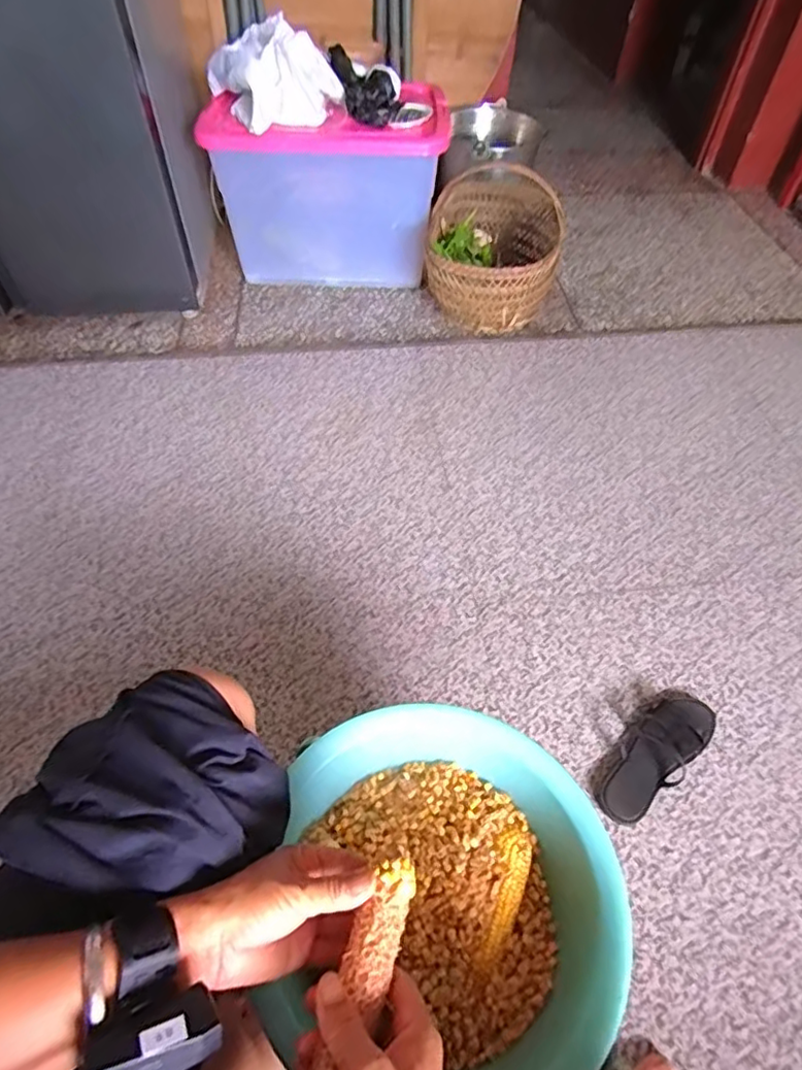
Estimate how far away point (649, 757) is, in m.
0.84
